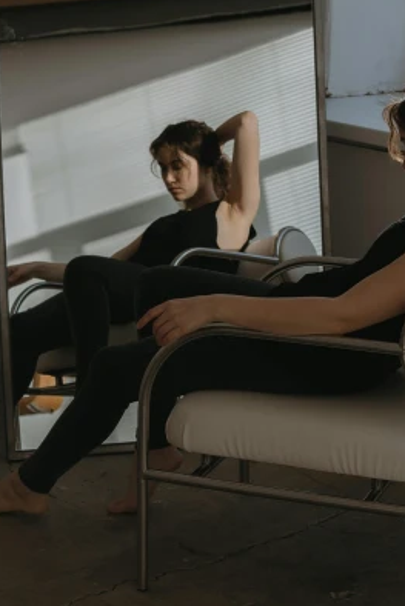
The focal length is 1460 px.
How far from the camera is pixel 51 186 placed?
360 centimetres

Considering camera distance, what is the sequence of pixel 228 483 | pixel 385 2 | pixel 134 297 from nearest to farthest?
pixel 228 483, pixel 134 297, pixel 385 2

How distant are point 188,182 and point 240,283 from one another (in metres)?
0.63

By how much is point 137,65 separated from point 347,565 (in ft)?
4.46

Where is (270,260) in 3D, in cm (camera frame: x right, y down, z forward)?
(17, -11, 365)

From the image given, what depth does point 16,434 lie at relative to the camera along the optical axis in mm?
3648

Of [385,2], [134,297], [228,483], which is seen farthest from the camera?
[385,2]

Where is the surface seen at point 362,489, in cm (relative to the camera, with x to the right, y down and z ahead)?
(37, 43, 339)

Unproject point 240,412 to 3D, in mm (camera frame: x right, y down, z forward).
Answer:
(72, 205, 2726)

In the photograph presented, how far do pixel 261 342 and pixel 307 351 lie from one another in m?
0.10

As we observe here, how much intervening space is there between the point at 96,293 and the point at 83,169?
0.31 m

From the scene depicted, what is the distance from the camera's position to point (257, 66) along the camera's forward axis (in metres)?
3.71

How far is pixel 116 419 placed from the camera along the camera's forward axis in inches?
117

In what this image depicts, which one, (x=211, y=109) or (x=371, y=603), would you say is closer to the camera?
(x=371, y=603)

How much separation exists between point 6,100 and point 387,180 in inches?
41.3

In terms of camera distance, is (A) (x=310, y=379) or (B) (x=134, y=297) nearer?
(A) (x=310, y=379)

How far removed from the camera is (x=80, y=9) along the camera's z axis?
3.57m

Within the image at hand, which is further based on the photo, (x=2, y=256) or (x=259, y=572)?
(x=2, y=256)

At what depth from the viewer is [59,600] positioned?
2.88 m

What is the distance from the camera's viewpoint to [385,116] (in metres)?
2.90

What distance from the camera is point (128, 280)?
11.9 feet

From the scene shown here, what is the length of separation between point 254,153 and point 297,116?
0.17 metres

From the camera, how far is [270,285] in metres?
3.16
